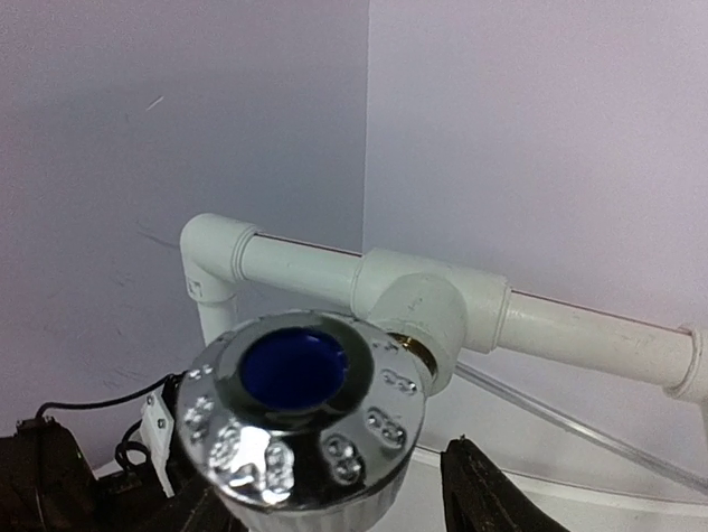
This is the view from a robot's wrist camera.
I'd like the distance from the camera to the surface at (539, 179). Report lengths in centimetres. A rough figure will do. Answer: About 49 centimetres.
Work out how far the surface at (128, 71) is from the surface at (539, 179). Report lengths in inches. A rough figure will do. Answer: About 21 inches.
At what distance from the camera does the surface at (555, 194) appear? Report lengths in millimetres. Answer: About 480 millimetres.
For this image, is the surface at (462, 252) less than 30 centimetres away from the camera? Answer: No.
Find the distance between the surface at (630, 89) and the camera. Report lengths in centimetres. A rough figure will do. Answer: About 36 centimetres.
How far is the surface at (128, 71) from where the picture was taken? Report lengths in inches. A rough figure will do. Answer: About 13 inches.
